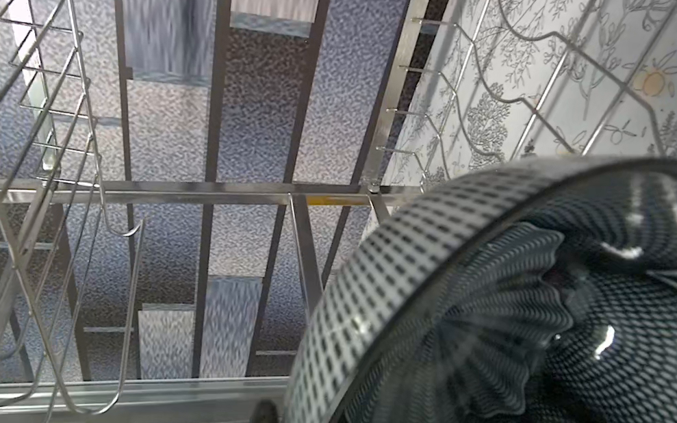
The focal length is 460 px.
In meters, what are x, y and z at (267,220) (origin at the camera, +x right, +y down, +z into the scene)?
(-0.094, 0.008, 0.593)

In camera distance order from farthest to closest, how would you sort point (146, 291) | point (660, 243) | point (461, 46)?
1. point (146, 291)
2. point (461, 46)
3. point (660, 243)

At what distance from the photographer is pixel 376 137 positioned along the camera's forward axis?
0.527 m

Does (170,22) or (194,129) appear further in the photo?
(194,129)

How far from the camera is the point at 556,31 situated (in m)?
0.290

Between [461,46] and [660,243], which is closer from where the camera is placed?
[660,243]

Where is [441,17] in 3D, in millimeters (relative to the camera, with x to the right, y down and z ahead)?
(99, -178, 446)

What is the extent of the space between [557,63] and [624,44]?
1.66 inches

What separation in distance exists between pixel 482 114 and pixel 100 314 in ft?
1.915

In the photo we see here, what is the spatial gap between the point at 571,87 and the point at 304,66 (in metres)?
0.259

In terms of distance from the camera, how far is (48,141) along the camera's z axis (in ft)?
1.490

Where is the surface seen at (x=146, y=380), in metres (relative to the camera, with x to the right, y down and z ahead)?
(-0.331, 0.265, 0.782)

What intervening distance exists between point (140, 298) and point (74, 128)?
0.278 meters

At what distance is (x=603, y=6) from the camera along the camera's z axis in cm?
25.9

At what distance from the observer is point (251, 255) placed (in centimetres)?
63.1

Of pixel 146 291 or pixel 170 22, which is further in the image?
pixel 146 291

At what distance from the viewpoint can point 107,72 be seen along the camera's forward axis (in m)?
0.424

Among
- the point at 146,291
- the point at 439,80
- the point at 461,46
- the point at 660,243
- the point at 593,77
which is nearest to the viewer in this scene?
the point at 660,243

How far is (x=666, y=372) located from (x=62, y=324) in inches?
28.53

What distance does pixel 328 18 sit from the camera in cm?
43.2

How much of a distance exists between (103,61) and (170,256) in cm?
26.9

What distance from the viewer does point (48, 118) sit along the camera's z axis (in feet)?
1.447

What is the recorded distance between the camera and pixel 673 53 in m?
0.223
